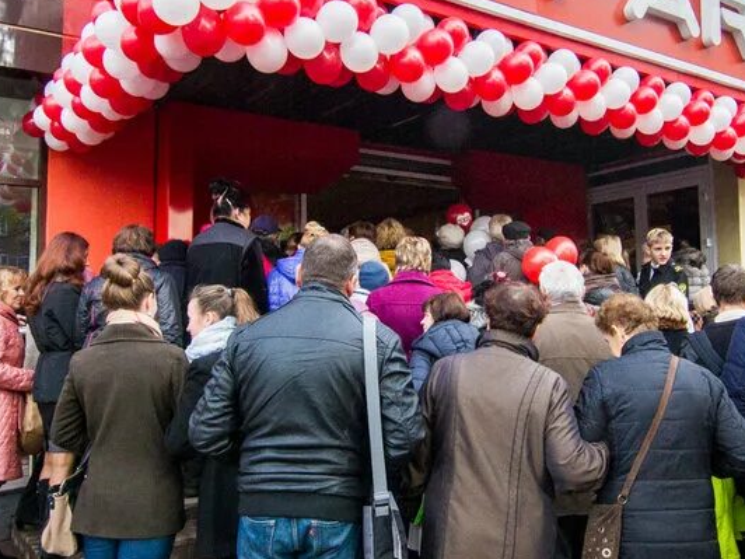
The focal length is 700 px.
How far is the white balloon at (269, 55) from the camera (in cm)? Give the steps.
Edges: (250, 65), (284, 38)
True size ≈ 24.5 cm
Apparent size = √((284 − 250)² + (65 − 38)²) = 43 px
Distance = focal length × true size ÷ apparent size = 700 × 24.5 ÷ 43 = 398.8 cm
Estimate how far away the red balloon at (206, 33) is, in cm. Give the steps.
Edges: (187, 46), (219, 15)
True size ≈ 24.6 cm
Apparent size = √((219 − 187)² + (46 − 15)²) = 45 px
Distance = focal length × true size ÷ apparent size = 700 × 24.6 ÷ 45 = 382.7 cm
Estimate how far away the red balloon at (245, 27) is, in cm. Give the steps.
Edges: (244, 2), (245, 47)
True size ≈ 24.2 cm
Apparent size = √((245 − 244)² + (47 − 2)²) = 45 px
Distance = focal length × true size ÷ apparent size = 700 × 24.2 ÷ 45 = 376.4 cm
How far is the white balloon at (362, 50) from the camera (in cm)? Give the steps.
Edges: (358, 31), (358, 74)
True size ≈ 26.1 cm
Apparent size = 74 − 31 = 43 px
Distance = focal length × true size ÷ apparent size = 700 × 26.1 ÷ 43 = 424.9 cm
